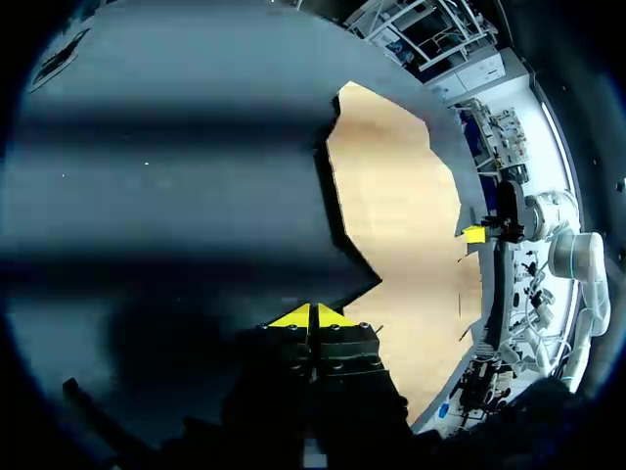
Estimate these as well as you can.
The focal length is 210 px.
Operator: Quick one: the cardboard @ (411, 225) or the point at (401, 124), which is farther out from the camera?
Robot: point at (401, 124)
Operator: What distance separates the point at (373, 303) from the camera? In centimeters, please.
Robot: 13.8
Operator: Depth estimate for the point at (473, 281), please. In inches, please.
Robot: 10.7
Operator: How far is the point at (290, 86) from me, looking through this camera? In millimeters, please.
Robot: 134
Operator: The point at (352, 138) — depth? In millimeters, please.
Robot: 152
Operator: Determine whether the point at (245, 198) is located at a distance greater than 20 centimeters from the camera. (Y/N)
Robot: N
